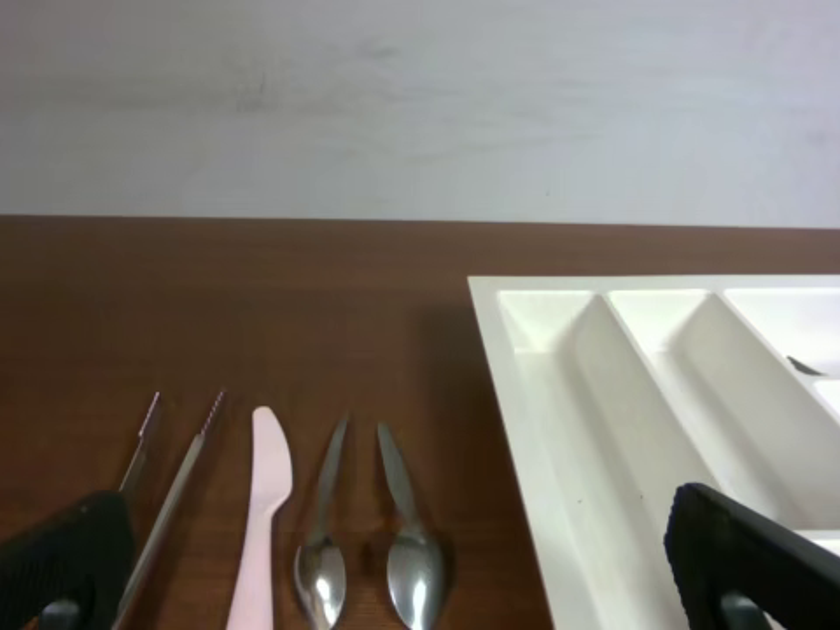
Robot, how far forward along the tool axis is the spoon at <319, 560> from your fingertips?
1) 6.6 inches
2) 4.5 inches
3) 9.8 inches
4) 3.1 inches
2
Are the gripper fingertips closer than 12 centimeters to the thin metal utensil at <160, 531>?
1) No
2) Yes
1
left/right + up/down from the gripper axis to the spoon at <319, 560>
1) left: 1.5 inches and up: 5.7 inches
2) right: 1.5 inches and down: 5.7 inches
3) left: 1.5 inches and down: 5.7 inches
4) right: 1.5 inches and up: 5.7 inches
3
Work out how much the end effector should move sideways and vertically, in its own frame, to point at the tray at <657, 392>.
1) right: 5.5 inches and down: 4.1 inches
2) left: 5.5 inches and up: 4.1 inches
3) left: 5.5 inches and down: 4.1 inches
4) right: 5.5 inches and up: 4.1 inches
1
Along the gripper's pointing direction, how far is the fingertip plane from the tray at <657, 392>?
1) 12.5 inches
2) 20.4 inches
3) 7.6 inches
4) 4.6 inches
3
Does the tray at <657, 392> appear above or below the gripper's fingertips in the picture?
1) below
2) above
2
